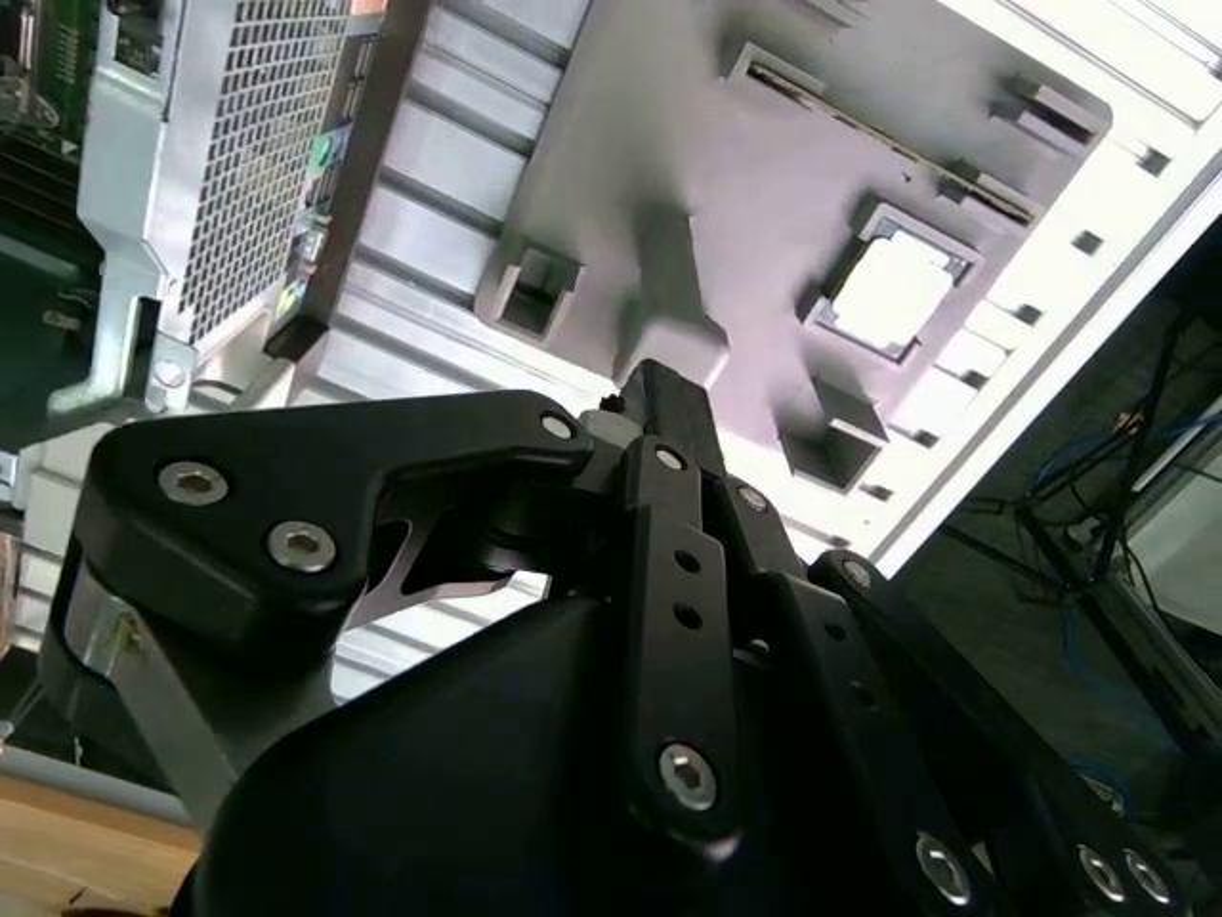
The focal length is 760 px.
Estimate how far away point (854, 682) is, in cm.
8.7
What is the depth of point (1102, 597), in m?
1.06
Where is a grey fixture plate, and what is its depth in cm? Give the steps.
Location: (778, 182)
Opposite edges: (559, 96), (989, 284)
Span in pixels = √((989 - 559)² + (284 - 96)²) = 469 px
Actual span ≈ 21.5 cm
Distance from the camera = focal length × actual span / span in pixels = 760 × 21.5 / 469 = 34.8 cm
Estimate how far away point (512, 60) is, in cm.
31.7
